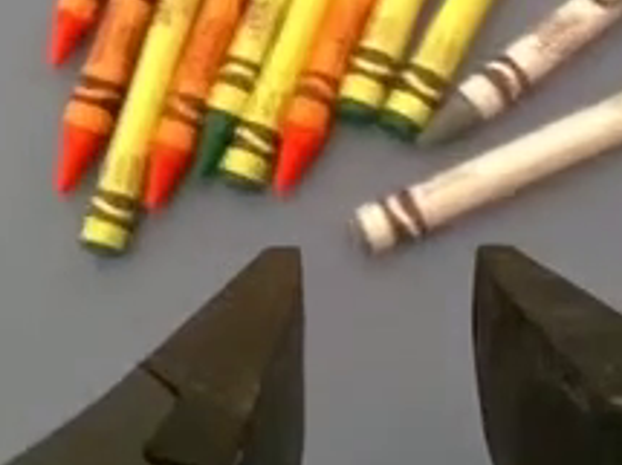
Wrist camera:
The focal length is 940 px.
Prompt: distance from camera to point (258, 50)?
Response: 19.2 cm

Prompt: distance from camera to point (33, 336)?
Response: 19.4 cm

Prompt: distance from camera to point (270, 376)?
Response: 7.5 cm

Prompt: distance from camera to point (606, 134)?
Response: 17.5 cm

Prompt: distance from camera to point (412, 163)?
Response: 18.7 cm

